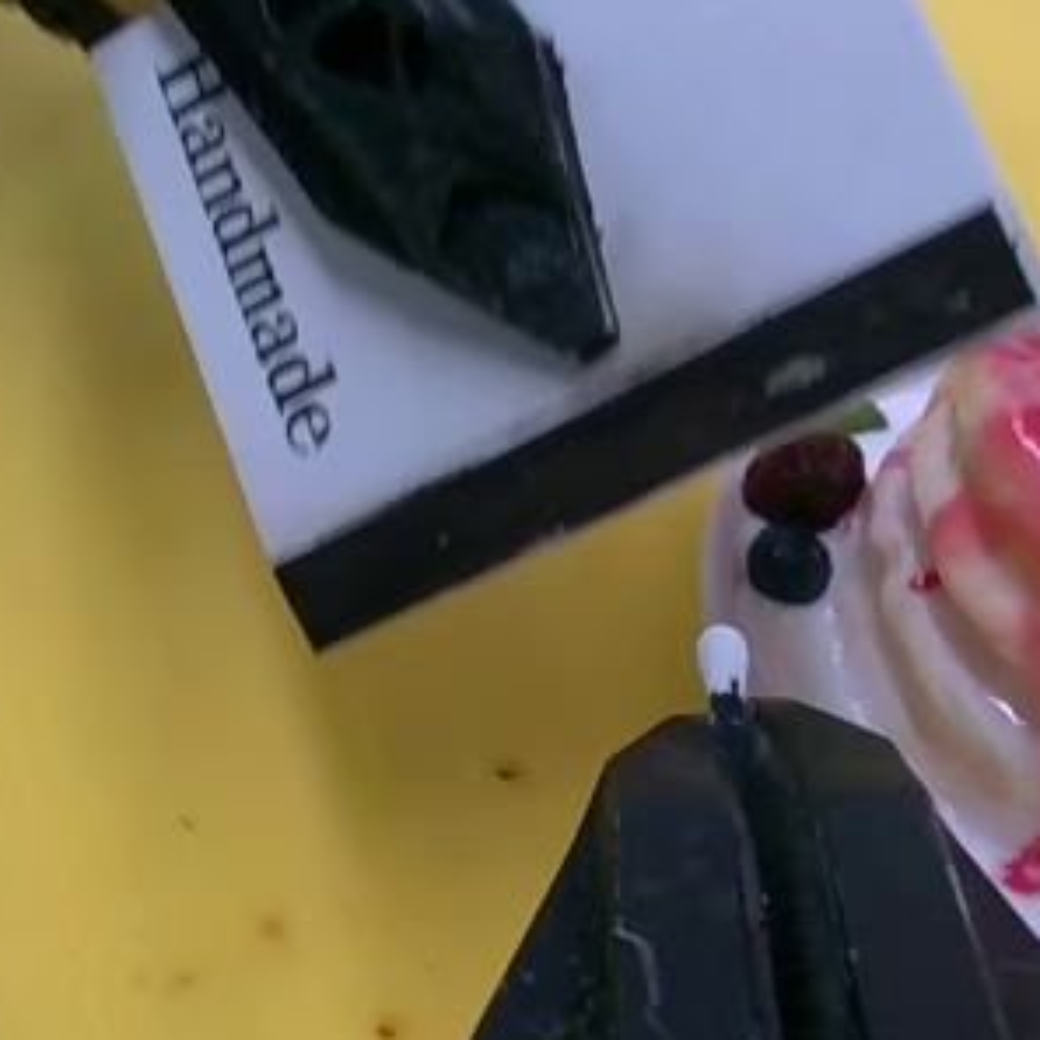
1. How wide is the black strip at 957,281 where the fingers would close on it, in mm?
about 10 millimetres
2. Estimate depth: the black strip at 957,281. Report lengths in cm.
about 13.5 centimetres
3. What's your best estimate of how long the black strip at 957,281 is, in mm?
about 82 millimetres
